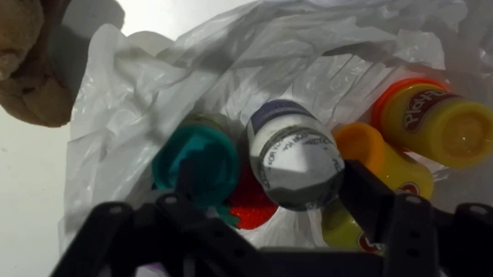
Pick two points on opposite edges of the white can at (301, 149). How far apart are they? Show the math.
Actual size ~ 4.0 cm
Endpoints: (257, 180), (327, 131)
Apparent size = sqrt((327 - 257)**2 + (180 - 131)**2) = 85 px
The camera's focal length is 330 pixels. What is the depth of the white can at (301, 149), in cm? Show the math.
Distance from the camera = focal length * actual size / apparent size = 330 * 4.0 / 85 = 15.5 cm
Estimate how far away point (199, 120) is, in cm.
19.9
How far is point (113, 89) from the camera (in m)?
0.19
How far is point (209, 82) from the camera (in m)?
0.15
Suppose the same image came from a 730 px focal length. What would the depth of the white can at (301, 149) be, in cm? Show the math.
Distance from the camera = focal length * actual size / apparent size = 730 * 4.0 / 85 = 34.4 cm
